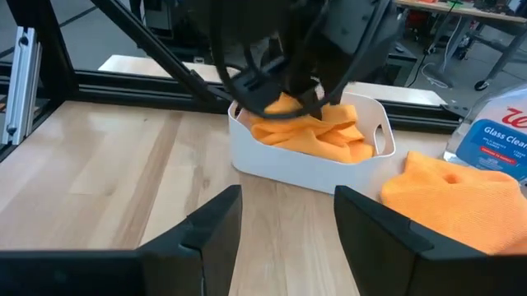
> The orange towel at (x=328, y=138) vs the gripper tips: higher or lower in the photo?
higher
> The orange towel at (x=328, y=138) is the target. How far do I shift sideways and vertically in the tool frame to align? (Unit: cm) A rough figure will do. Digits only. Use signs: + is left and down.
(-7, 5)
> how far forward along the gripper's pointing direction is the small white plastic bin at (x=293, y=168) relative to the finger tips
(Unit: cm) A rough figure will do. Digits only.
19
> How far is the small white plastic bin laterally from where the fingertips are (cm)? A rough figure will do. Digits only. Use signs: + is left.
-2
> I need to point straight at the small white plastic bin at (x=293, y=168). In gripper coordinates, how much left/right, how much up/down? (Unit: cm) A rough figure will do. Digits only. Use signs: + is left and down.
(-2, 8)
